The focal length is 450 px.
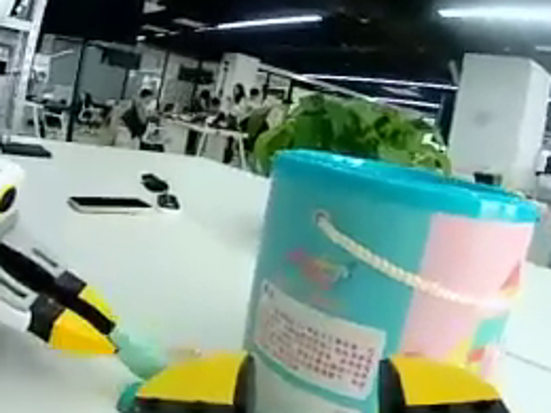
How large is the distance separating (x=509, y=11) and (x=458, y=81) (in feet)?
6.554

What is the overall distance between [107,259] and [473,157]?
5687mm

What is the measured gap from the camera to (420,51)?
5.861 metres

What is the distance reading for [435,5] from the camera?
422.0 centimetres

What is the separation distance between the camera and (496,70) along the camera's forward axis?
204.25 inches

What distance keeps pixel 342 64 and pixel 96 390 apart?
19.197 feet

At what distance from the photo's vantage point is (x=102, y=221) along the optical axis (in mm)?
739

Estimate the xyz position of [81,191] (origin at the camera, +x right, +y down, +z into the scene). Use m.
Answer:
(-0.426, -0.025, 0.911)

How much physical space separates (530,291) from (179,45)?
6.360 metres

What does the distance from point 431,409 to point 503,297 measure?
20.2 centimetres

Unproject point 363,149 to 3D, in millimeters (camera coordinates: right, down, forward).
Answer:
(143, -92, 710)

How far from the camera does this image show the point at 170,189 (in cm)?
117.4

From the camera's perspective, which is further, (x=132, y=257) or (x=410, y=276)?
(x=132, y=257)

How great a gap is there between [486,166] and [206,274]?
5.517 metres

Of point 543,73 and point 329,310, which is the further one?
point 543,73

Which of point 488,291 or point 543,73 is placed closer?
point 488,291

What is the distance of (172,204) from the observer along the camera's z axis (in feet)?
3.029

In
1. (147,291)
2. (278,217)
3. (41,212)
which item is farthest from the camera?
(41,212)

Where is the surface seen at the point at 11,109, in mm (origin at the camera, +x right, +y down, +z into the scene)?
(-1385, -468, 1983)

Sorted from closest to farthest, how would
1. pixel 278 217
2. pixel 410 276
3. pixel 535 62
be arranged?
pixel 410 276 < pixel 278 217 < pixel 535 62

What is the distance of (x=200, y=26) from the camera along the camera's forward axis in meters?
6.191

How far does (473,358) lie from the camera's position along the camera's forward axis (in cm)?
25.1

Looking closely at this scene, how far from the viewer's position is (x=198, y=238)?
775 mm
